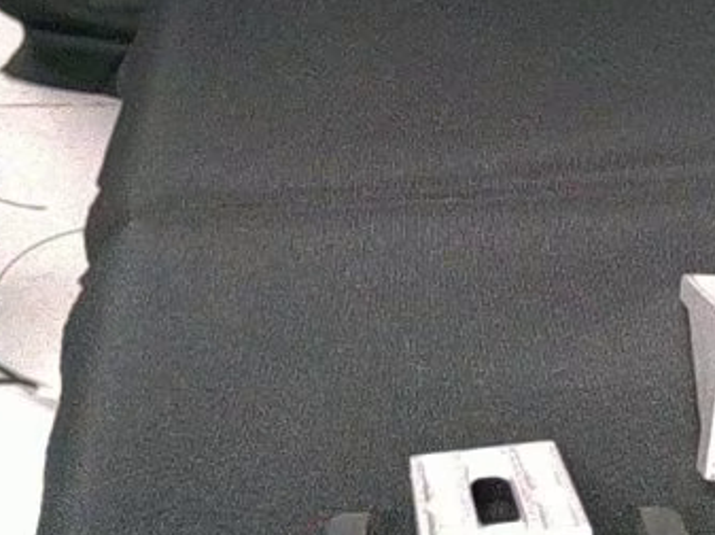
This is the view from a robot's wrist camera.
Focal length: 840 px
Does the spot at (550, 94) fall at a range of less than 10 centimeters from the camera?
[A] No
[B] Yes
A
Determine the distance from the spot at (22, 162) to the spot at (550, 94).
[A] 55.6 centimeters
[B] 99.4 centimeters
B
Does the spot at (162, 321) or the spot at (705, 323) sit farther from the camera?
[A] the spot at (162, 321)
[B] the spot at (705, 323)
A
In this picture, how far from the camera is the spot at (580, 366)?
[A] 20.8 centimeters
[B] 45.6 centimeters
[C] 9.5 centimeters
A
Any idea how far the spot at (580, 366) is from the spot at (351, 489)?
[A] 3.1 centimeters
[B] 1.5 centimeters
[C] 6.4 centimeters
C
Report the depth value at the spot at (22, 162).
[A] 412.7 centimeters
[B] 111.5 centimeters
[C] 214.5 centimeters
B
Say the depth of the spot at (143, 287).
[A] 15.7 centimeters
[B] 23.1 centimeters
B
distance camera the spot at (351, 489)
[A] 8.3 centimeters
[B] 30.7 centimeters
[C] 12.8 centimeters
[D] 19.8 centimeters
D
